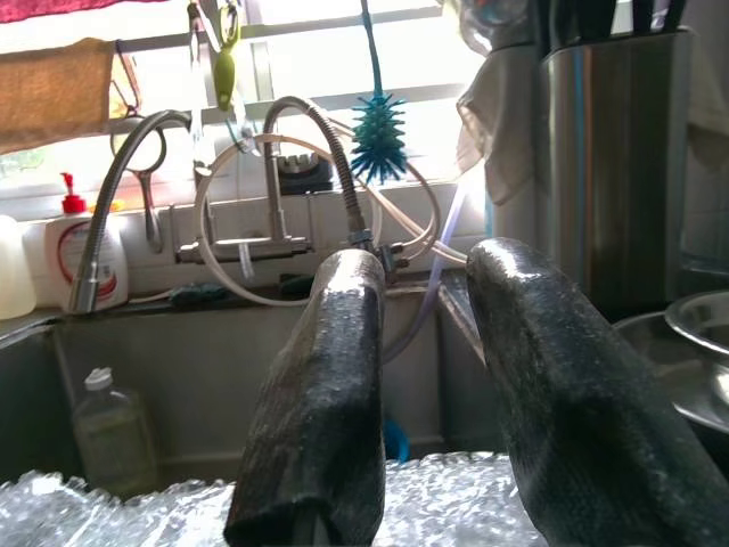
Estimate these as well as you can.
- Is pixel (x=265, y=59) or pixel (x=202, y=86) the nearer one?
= pixel (x=202, y=86)
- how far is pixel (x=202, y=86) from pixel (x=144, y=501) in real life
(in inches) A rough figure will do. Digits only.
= 21
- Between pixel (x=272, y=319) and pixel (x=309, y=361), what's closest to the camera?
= pixel (x=309, y=361)
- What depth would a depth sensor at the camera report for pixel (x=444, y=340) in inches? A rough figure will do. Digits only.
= 20
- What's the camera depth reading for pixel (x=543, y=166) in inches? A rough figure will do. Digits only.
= 17
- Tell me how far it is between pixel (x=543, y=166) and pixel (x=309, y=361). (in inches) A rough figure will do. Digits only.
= 17
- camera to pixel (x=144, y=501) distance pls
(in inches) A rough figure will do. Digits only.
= 7
